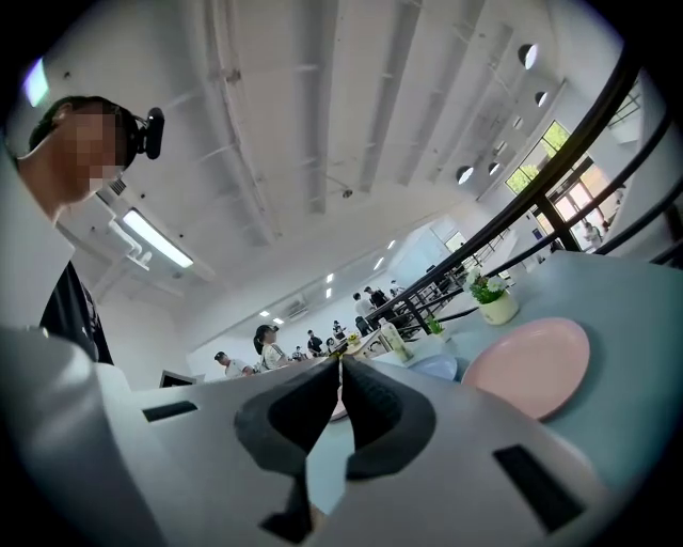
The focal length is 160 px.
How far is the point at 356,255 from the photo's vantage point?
3286mm

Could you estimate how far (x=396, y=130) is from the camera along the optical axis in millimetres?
2594

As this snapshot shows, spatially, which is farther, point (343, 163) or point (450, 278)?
point (450, 278)

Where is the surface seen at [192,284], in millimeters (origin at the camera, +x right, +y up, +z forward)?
(-3068, -137, 2652)

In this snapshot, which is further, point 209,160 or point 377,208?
point 377,208

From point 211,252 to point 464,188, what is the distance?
289.35 inches

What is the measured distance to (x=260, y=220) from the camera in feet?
8.410

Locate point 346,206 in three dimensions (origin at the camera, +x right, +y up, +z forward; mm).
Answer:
(135, 1756, 3777)

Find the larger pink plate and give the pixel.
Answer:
[527, 365]

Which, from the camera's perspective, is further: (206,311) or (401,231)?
(401,231)

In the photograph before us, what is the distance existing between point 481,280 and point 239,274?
3.541m

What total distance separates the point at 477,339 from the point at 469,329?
9.7 centimetres

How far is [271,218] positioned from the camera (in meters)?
2.667

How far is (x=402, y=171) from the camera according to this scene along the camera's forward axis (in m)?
3.784

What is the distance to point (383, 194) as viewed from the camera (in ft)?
13.169

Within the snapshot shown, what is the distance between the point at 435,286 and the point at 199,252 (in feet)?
16.082

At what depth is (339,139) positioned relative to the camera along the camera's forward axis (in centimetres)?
232.9

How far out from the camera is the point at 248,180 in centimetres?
185.9
